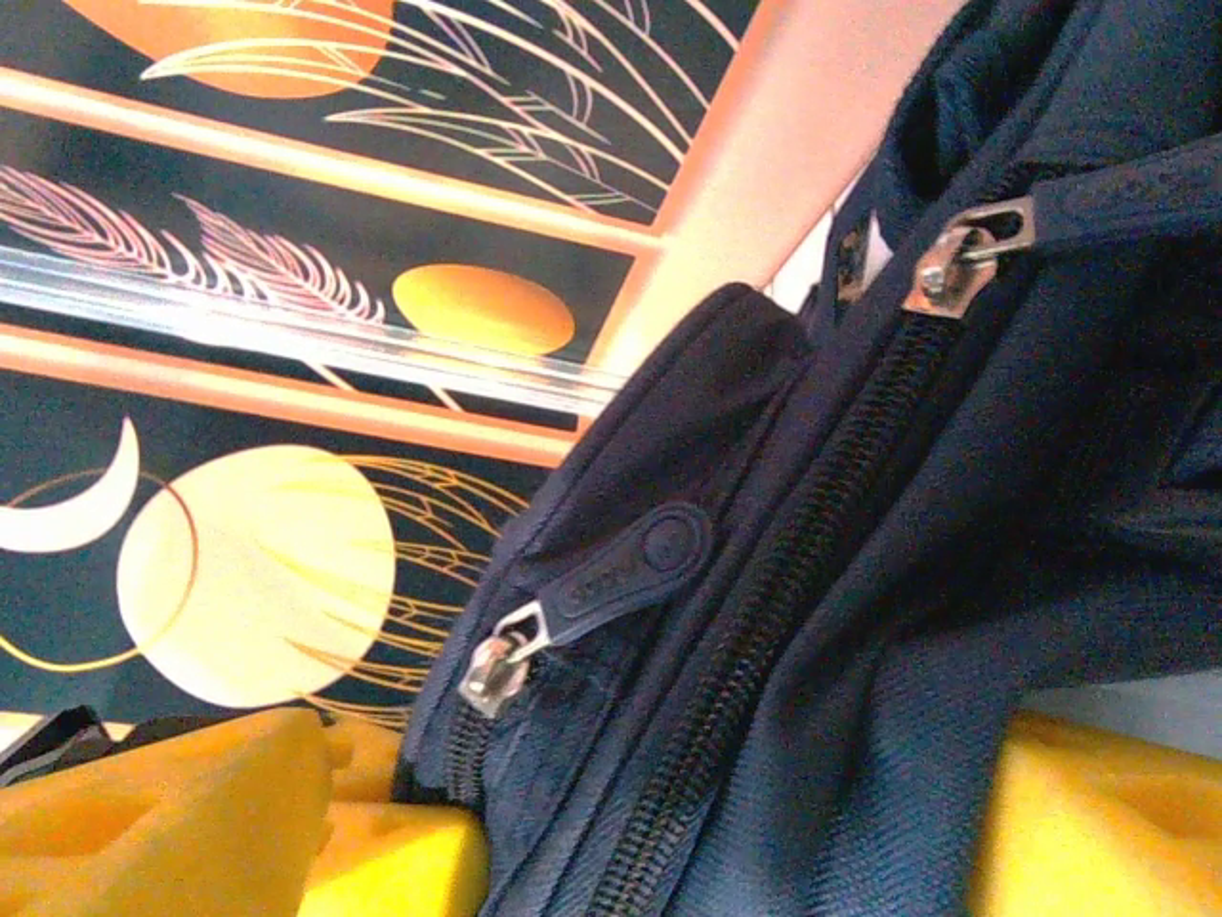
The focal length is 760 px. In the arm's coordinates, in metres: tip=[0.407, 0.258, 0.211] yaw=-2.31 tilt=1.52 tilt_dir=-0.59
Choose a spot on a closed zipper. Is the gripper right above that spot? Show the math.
Closed zipper: at (764, 631)
Where the gripper would land: (866, 782)
Gap right in the picture ~ 0.000 m
Gap up in the picture ~ 0.023 m
Picture right, in the arm's axes = (cos(yaw), sin(yaw)) = (cos(-2.31), sin(-2.31)) = (-0.674, -0.739)
Picture up, in the arm's axes = (-sin(yaw), cos(yaw)) = (0.739, -0.674)
Move = gap right * picture right + gap up * picture up = 0.000 * (-0.674, -0.739) + 0.023 * (0.739, -0.674) = (0.017, -0.016) m
Goal = tip + move = (0.407, 0.258) + (0.017, -0.016) = (0.424, 0.242) m
Distance to move = sqrt(0.017**2 + (-0.016)**2) = 0.023 m
Lined up (within 0.02 m)? 0.023 >= 0.02, so no
